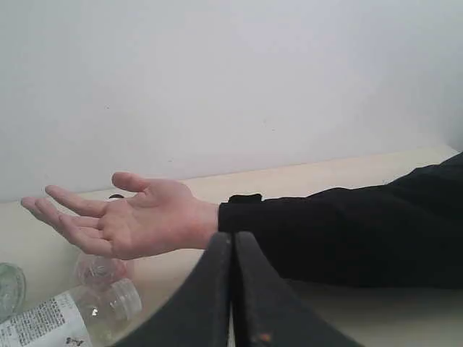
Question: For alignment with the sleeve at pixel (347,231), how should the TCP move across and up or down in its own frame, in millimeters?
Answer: Right by 105 mm, down by 96 mm

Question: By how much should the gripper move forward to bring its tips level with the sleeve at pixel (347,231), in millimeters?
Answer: About 168 mm

